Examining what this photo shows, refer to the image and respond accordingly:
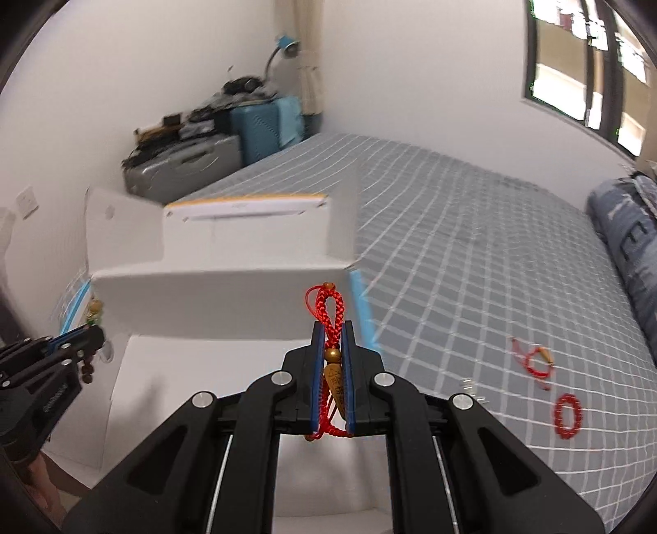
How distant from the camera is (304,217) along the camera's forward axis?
0.467 meters

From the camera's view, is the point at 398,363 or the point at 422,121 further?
the point at 422,121

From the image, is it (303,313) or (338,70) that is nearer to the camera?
(303,313)

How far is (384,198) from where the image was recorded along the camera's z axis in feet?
2.383

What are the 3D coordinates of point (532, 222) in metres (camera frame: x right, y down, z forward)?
(0.686, -0.157, 0.678)

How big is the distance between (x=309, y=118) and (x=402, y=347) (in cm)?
125.2

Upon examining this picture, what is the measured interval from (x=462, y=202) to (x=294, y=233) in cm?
59.7

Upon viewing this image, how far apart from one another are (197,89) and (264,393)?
1215 mm

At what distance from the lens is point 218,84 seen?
0.837 meters

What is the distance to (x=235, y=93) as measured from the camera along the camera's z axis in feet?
2.789

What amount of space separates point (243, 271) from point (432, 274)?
1.148 ft

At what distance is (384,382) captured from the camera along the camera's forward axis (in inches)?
2.78

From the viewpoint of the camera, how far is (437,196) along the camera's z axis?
766mm

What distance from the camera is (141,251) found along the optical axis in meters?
0.344

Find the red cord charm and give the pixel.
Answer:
[333,369]

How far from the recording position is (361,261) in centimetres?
46.9

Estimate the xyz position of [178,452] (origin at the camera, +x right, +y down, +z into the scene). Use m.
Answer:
(-0.037, 0.044, 0.039)

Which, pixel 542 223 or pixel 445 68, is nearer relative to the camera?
pixel 542 223
